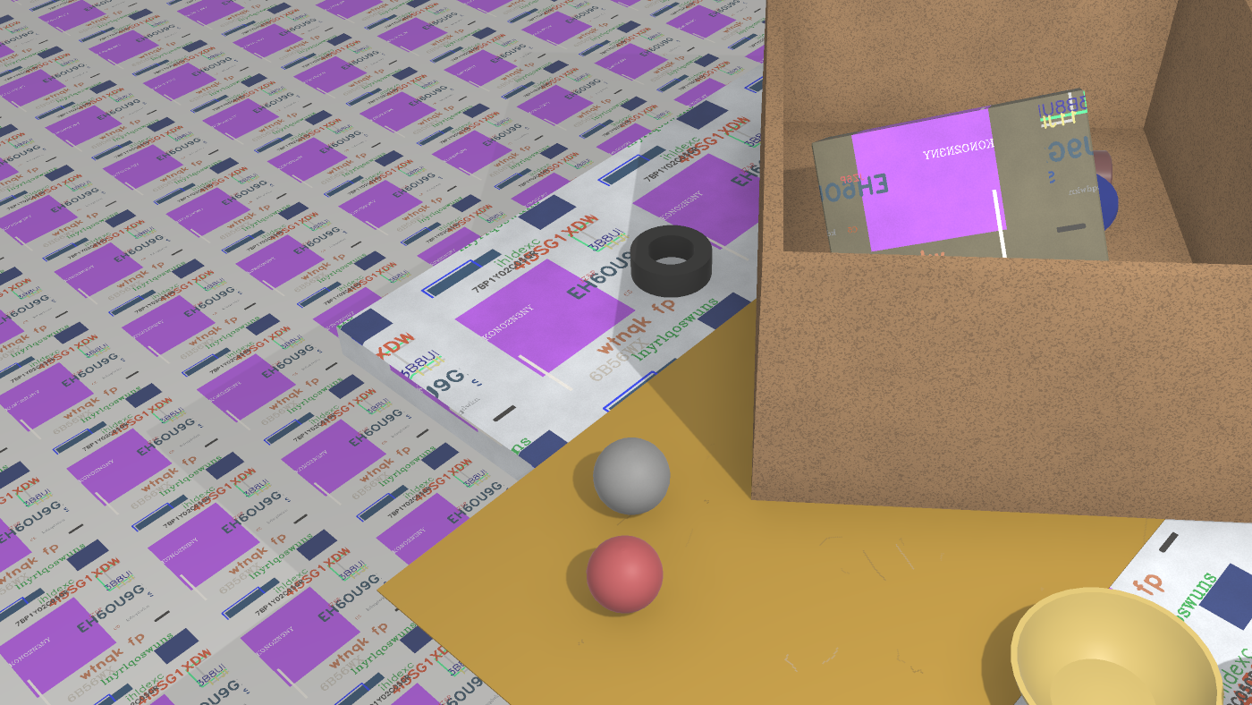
Q: Under 500 millimetres from the camera, the point at column 1033, row 386? Reply YES or NO.
A: NO
Q: Under 500 millimetres from the camera, the ball at column 631, row 476? Reply YES or NO.
A: NO
Q: Under 1000 millimetres from the camera, the point at column 62, row 671? Reply YES or NO.
A: NO
